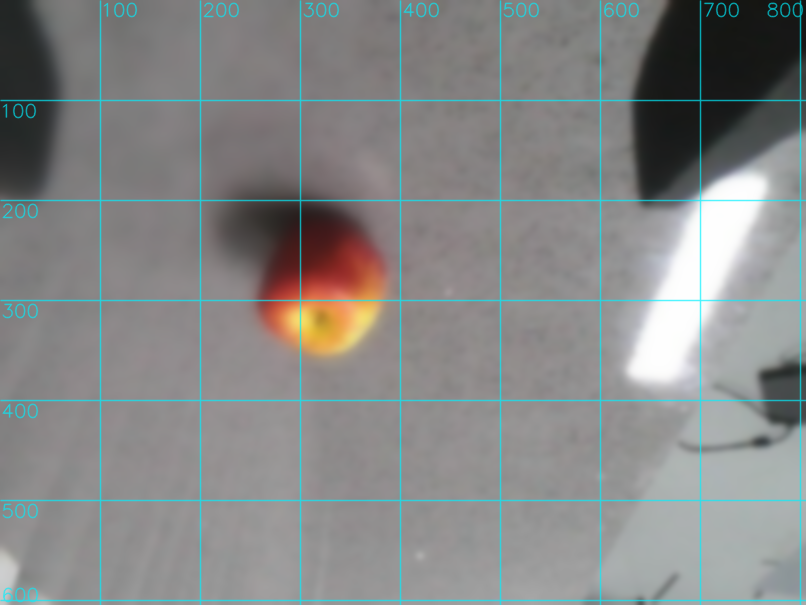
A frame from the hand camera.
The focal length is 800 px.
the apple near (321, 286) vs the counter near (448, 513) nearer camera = the apple
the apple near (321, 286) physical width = 6.6 cm
